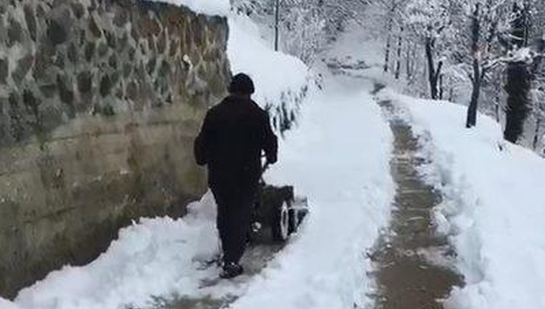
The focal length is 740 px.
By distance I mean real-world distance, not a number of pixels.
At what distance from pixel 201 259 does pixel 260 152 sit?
1176 millimetres

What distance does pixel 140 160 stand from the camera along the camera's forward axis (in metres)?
7.28

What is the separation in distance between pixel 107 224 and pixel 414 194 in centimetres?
589

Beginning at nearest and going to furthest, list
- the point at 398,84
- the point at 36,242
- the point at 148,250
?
the point at 36,242 < the point at 148,250 < the point at 398,84

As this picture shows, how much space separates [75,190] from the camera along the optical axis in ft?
20.1

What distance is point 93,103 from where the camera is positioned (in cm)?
652

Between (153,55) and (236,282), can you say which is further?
(153,55)

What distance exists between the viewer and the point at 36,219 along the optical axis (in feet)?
18.4

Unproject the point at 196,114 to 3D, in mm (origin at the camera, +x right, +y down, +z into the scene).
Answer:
(-920, -485, 8872)

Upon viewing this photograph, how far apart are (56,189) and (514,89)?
20877 millimetres

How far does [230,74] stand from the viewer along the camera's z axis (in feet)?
33.9

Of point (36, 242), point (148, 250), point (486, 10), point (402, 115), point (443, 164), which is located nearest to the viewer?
point (36, 242)

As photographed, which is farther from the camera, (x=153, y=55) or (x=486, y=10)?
(x=486, y=10)

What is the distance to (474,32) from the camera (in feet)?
67.9

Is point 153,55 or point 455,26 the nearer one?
point 153,55

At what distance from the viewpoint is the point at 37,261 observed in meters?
5.62

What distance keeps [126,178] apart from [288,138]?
9.83 m

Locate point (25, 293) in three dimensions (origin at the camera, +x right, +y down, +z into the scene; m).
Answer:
(-1.80, 1.01, 5.36)

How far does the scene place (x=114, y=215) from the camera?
6.76m

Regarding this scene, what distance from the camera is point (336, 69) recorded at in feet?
150

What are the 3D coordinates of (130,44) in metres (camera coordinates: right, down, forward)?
(-1.41, -1.09, 7.29)

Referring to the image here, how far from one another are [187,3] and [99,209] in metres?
3.06

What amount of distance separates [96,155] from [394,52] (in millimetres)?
43815
